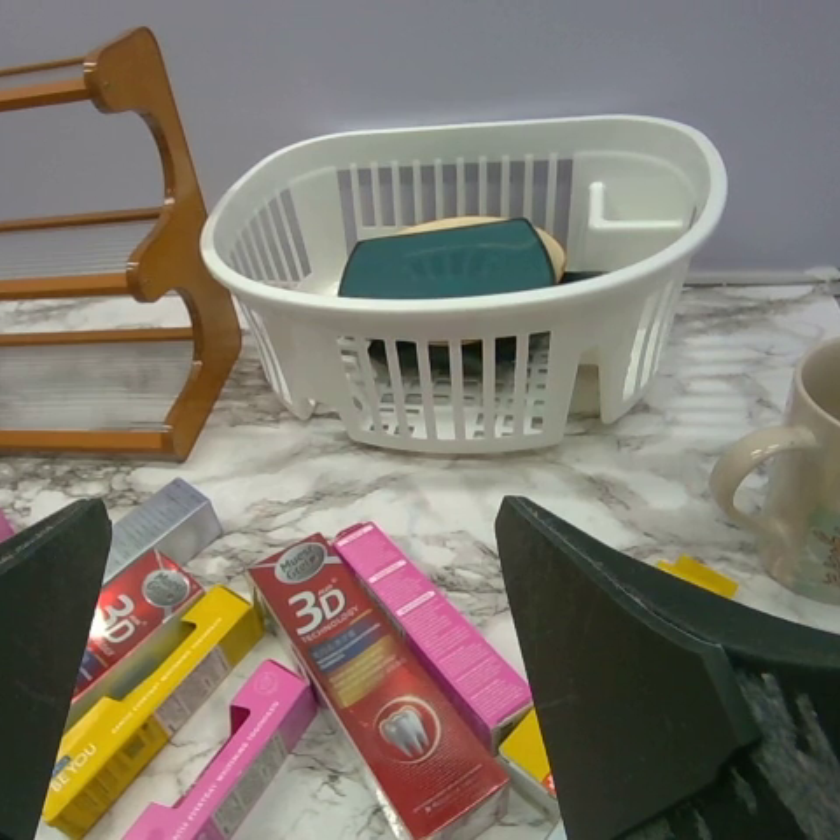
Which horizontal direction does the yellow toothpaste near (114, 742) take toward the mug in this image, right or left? Right
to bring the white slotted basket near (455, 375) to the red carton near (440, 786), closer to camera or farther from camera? Closer
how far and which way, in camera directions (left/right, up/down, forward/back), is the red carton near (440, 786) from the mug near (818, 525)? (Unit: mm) Left: 214 mm, down: 117 mm, back: 45 mm
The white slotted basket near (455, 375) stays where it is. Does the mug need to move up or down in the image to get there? Up
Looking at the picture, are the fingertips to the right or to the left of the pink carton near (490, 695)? Left
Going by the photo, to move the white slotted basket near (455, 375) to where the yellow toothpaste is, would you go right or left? Left
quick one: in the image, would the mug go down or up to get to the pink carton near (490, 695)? Down
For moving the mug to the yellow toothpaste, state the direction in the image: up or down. Down
